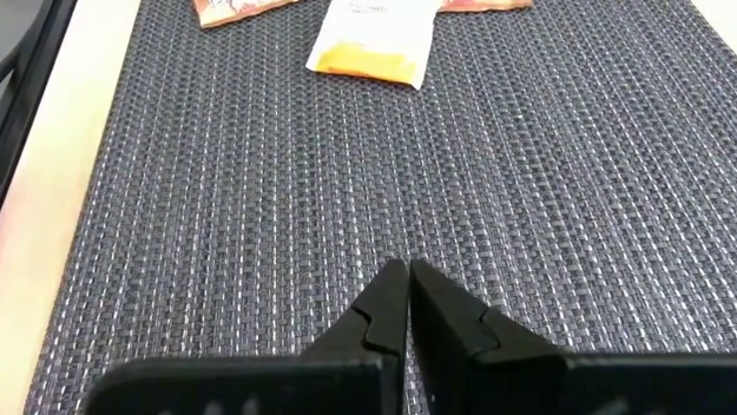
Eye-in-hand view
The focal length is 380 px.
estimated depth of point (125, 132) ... 8.1 in.
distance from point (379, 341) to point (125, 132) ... 8.0 in.
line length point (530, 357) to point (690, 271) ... 6.7 in.
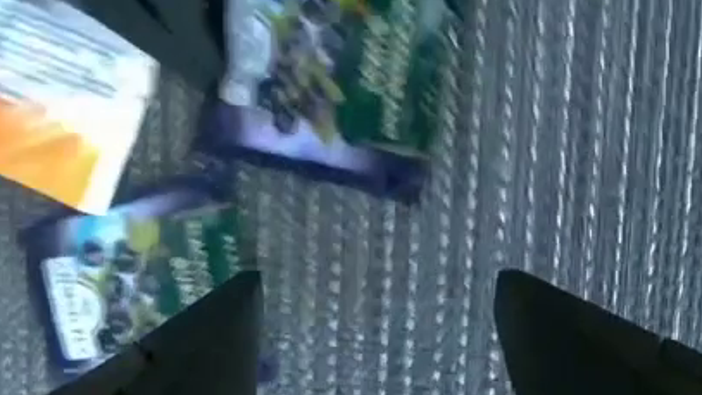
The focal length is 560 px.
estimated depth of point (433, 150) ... 5.9 in.
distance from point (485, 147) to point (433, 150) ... 0.5 in.
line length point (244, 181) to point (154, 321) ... 2.1 in.
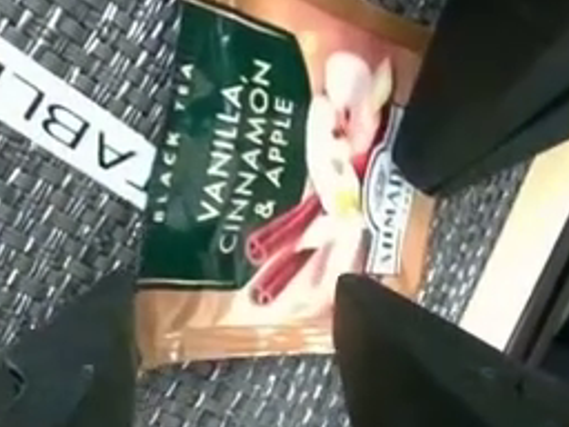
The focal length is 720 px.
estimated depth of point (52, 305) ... 4.1 in.
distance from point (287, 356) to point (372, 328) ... 2.1 in.
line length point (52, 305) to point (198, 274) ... 1.1 in.
